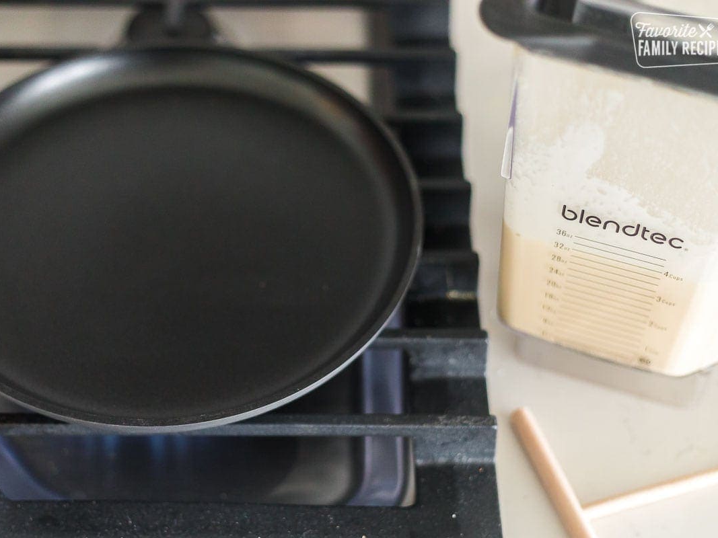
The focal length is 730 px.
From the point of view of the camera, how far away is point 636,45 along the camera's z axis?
0.34 metres

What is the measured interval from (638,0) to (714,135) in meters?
0.14

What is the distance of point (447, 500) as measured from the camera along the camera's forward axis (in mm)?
442

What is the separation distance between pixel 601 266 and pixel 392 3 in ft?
1.23

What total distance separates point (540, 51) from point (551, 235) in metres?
0.12

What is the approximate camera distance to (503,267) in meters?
0.47

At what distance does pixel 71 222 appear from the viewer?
21.3 inches

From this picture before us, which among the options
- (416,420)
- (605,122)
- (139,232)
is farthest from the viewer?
(139,232)

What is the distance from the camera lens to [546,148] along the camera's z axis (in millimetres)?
384

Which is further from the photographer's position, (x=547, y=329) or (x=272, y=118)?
(x=272, y=118)

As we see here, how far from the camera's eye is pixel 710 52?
1.11ft

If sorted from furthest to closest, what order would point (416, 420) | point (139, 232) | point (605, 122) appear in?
point (139, 232), point (416, 420), point (605, 122)

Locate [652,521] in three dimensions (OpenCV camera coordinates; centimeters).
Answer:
(18, 15, 44)

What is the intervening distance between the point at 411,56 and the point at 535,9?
28cm

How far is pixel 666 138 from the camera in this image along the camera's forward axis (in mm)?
348

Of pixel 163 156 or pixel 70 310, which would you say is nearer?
pixel 70 310

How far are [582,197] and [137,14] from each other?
52 cm

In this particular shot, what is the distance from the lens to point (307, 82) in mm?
612

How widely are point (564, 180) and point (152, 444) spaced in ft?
1.03

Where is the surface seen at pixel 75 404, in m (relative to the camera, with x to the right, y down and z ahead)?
(-0.17, 0.08, 0.43)

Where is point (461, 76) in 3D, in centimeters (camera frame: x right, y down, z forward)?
(10, -19, 71)

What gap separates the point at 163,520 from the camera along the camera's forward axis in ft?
1.41
